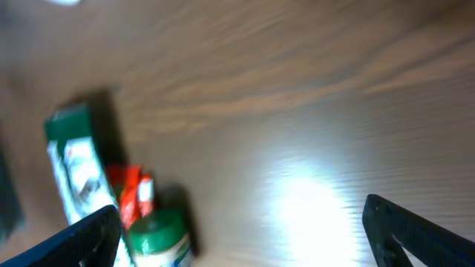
lateral offset of the green lid at (157, 231) from the gripper fingers (mm)? -> left 90 mm
Please report the up or down distance, in the wrist camera image, between the gripper's pointing line and the green lid at (157, 231). (Unit: mm) -> down 147 mm
What is the distance between the camera and the green lid at (157, 231) (mm)? -> 276 mm
